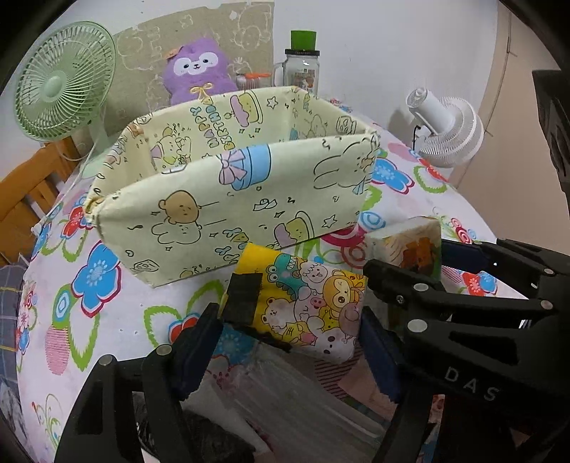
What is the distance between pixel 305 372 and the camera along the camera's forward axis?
0.129 m

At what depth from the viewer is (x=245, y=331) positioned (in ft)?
0.346

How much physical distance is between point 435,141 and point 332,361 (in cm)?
73.9

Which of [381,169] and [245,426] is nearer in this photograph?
[245,426]

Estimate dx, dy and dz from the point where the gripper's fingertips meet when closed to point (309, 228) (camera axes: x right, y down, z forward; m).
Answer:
(0.017, -0.051, 0.039)

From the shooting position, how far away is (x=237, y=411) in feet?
0.350

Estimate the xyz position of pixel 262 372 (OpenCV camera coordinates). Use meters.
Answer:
(-0.017, 0.082, 0.129)

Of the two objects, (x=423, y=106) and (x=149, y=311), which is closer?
(x=149, y=311)

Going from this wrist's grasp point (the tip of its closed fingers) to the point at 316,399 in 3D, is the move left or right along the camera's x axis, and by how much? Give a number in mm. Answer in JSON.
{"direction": "right", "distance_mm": 19}

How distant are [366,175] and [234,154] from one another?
0.321 feet

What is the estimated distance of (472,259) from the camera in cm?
10.4

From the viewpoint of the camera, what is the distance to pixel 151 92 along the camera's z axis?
34.2cm

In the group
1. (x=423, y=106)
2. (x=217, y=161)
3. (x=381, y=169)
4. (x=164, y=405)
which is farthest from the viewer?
(x=423, y=106)

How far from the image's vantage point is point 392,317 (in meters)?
0.122

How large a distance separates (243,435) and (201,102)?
284 millimetres

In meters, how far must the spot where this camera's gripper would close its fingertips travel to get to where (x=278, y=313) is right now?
0.025

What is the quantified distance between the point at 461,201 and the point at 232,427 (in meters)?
0.372

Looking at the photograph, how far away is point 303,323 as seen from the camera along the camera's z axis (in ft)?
0.340

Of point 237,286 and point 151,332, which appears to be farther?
point 151,332

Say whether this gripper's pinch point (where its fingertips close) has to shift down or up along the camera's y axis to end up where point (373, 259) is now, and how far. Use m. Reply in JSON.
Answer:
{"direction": "up", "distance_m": 0.029}

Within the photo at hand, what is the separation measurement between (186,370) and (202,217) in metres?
0.081

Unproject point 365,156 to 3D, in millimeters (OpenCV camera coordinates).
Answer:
(52, -62, 130)

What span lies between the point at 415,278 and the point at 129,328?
0.203m

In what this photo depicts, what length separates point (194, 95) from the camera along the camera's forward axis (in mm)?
306

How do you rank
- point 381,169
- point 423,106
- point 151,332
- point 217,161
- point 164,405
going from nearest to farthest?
1. point 164,405
2. point 217,161
3. point 151,332
4. point 381,169
5. point 423,106

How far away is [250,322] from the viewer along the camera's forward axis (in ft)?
0.340

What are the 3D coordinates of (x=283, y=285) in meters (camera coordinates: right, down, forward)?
(-0.002, 0.019, 0.113)
